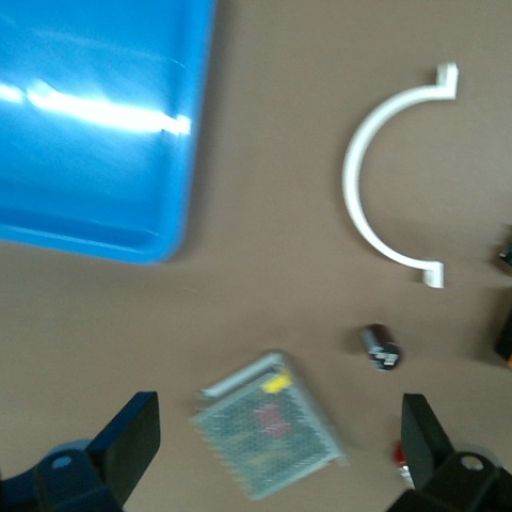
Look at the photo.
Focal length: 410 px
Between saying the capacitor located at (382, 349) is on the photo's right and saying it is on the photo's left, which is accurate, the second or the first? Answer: the first
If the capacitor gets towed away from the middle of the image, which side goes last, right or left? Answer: left
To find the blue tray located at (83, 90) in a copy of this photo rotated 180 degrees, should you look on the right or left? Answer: right
